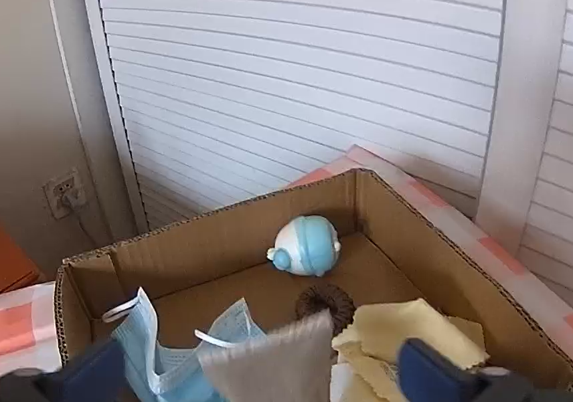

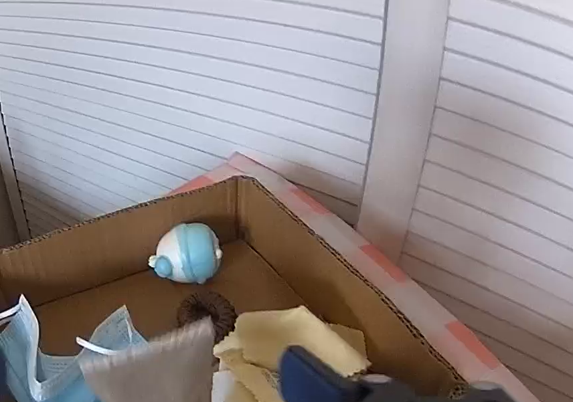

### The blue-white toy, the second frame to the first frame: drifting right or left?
right

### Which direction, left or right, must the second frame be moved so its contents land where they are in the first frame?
right

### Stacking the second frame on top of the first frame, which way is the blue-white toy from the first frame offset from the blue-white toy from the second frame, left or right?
right

